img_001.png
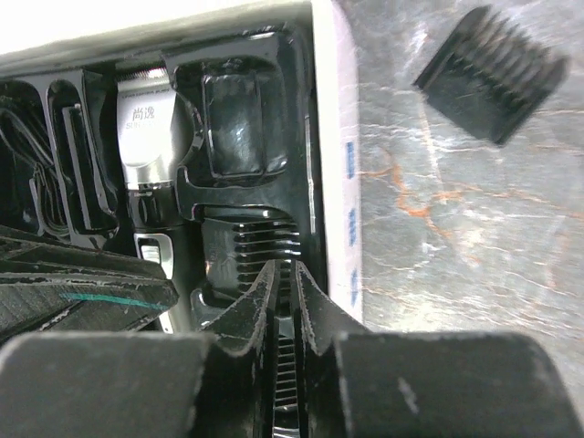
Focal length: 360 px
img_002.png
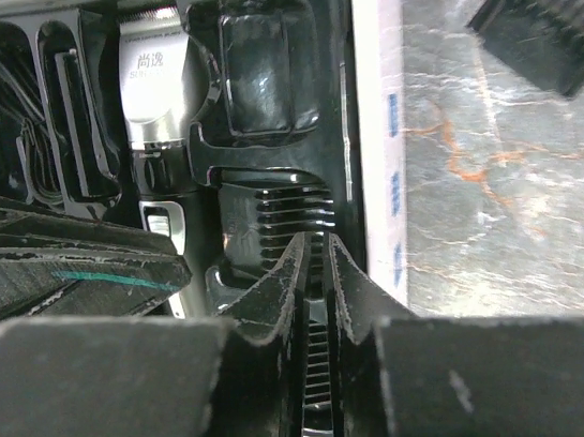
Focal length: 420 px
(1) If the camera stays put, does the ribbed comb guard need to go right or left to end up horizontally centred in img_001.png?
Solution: Left.
